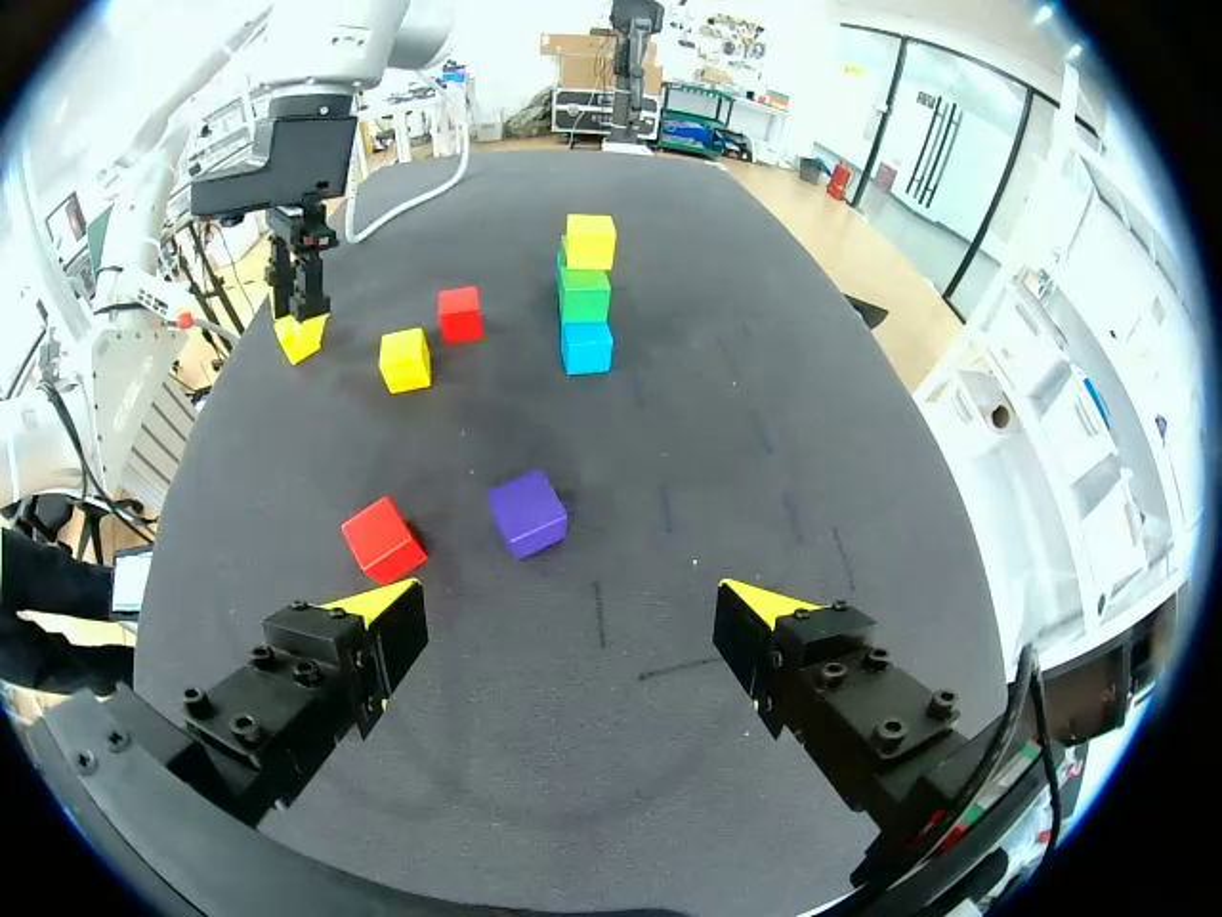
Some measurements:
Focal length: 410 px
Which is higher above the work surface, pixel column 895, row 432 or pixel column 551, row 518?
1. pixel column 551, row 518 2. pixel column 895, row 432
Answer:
1.
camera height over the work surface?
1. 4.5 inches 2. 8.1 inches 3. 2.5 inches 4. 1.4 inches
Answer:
2.
